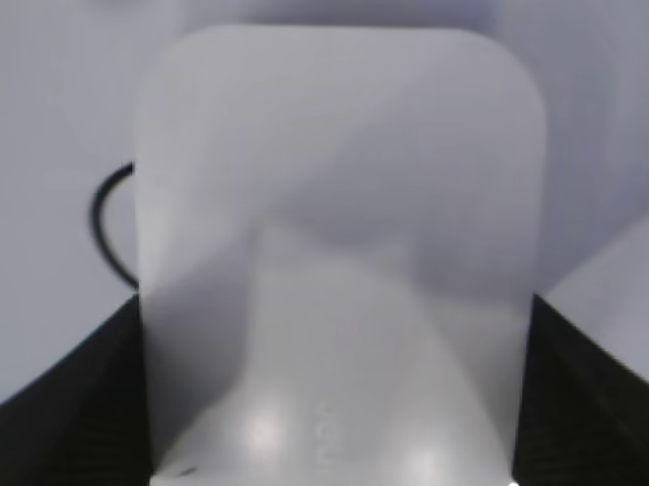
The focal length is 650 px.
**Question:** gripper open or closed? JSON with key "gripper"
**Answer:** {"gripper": "open"}

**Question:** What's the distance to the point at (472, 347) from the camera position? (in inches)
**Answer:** 4.0

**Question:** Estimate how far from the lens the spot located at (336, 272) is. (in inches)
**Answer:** 3.9

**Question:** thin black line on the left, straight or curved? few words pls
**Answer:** curved, like a partial loop

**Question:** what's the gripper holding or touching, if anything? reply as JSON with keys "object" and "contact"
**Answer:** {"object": "pale glossy object with rounded corners", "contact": "appears to be between the fingers, firm grip not certain"}

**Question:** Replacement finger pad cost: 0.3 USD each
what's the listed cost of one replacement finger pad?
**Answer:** A replacement finger pad costs 0.3 USD.

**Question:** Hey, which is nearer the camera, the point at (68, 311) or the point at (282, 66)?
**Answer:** point at (282, 66)

